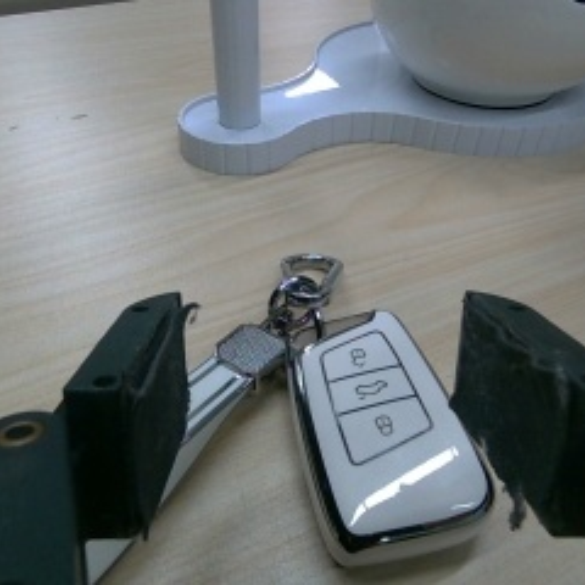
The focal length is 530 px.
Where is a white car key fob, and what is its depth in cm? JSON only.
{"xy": [400, 486], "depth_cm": 11.9}
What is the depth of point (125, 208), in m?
0.22
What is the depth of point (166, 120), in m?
0.28
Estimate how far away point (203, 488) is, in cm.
13.2
